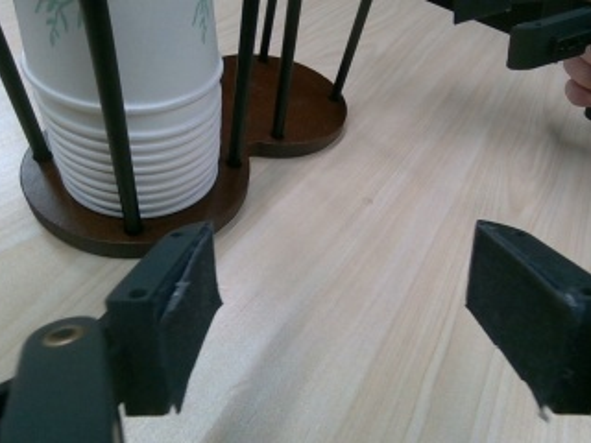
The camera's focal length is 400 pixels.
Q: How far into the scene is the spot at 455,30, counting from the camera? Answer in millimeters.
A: It's about 450 millimeters away.
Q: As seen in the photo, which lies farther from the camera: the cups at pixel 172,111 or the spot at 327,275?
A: The spot at 327,275 is further.
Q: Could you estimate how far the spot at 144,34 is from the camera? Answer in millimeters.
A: I'd estimate 128 millimeters.
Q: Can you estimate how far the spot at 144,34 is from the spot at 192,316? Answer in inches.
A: It's about 3.7 inches.
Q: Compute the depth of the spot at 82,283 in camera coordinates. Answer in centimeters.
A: Around 16.6 centimeters.
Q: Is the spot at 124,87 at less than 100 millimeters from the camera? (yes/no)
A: no
